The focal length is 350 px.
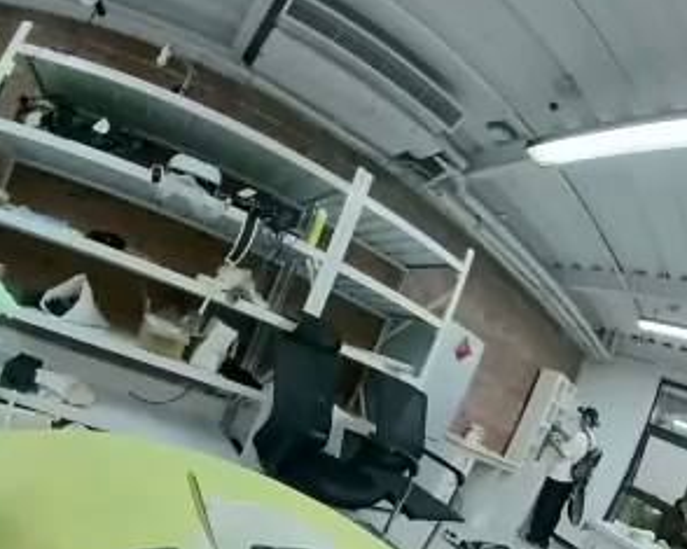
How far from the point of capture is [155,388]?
216.3 cm

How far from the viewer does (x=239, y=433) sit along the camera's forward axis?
7.746 ft

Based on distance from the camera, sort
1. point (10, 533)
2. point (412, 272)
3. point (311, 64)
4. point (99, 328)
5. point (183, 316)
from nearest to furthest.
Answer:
point (10, 533) → point (99, 328) → point (183, 316) → point (311, 64) → point (412, 272)

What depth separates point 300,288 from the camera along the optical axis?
2837mm

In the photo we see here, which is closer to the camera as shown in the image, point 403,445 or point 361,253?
point 403,445

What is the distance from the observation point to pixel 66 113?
1517 mm

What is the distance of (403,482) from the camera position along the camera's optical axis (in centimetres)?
191.5

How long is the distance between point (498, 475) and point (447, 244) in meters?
2.556

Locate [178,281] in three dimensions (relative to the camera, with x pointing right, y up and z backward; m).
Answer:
(-0.863, -0.007, -1.774)

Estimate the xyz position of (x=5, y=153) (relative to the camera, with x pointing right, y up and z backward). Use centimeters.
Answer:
(-205.8, 98.4, -167.9)

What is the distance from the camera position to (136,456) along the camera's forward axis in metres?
0.345

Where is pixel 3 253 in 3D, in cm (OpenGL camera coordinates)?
(-217.4, 30.4, -169.4)

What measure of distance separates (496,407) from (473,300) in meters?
1.478

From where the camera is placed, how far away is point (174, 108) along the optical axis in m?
1.817

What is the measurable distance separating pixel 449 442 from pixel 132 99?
3470mm

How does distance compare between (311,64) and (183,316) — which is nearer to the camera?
(183,316)

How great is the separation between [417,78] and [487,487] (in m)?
3.849

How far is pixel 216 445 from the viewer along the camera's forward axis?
197.0 centimetres

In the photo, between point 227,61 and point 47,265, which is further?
point 227,61

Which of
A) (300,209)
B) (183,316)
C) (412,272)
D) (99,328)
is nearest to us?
(99,328)

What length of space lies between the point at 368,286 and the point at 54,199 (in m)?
2.176

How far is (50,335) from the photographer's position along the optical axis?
1794 mm

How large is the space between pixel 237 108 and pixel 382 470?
276.3cm
